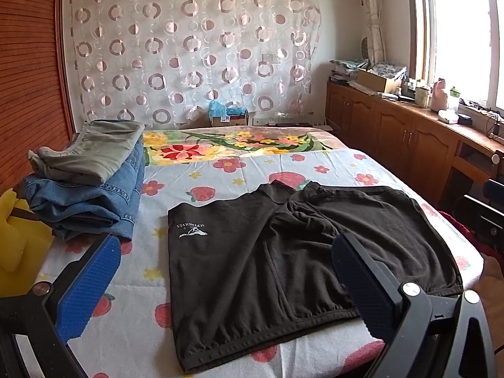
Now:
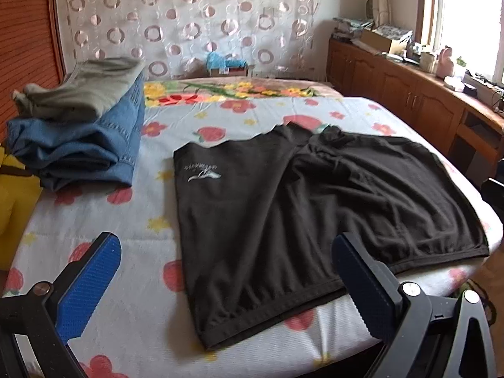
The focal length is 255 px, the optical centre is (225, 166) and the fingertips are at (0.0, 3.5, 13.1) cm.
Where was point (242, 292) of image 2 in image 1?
[217, 330]
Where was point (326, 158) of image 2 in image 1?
[300, 217]
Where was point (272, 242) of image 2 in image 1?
[245, 291]
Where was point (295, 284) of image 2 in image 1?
[262, 325]
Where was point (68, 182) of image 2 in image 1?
[77, 234]
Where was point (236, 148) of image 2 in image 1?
[222, 208]
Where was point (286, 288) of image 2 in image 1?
[253, 328]
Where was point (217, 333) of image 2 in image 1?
[193, 359]
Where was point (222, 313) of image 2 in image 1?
[200, 345]
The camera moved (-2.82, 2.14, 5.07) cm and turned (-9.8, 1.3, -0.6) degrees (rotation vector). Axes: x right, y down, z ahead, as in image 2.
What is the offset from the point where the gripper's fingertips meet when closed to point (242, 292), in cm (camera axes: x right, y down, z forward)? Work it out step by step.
In image 1: (217, 330)
Lens distortion: too large to triangulate
Depth by eye ~ 18.6 cm
Right of the camera ~ 1.4 cm
Down from the camera ~ 10.0 cm
From the fingertips = (right, down, depth) - fingertips = (1.4, 10.0, 18.6) - (0.0, 3.5, 13.1) = (1.4, 6.5, 5.5) cm
Is that point where the fingertips would close? no
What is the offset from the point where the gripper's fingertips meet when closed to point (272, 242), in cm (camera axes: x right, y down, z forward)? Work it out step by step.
In image 1: (245, 291)
Lens distortion: noticeable, but triangulation still works here
Corrected for the turn = (245, 291) rotated by (9.8, -1.3, 0.6) degrees = (237, 241)
Shift in x = 237 - 272 = -35 px
Pixels from centre = 237 - 225 = 12 px
Depth = (focal length * move right - pixels from centre * move ahead) / shift = (255 * (-2.82) - 12 * 5.07) / (-35) = (-719.1 - 60.84) / (-35) = -779.94 / (-35) = 22.3 cm
Right of the camera ~ 4.3 cm
Down from the camera ~ 6.9 cm
From the fingertips = (right, down, depth) - fingertips = (4.3, 6.9, 22.3) - (0.0, 3.5, 13.1) = (4.3, 3.4, 9.2) cm
Is that point where the fingertips would close? no
